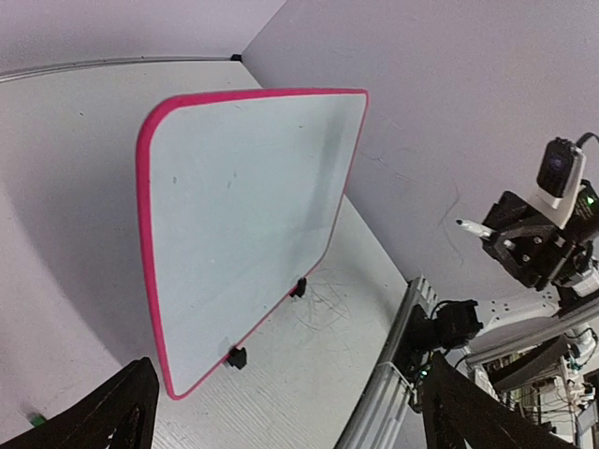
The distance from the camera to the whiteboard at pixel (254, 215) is 26.1 cm.
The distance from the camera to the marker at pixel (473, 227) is 22.2 cm.
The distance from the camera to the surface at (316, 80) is 70.7 cm.
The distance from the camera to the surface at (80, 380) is 23.5 cm.
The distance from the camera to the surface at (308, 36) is 67.2 cm.
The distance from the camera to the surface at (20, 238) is 25.3 cm.
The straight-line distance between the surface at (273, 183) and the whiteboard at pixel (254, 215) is 3.1 cm.
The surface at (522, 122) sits 51.4 cm from the camera.
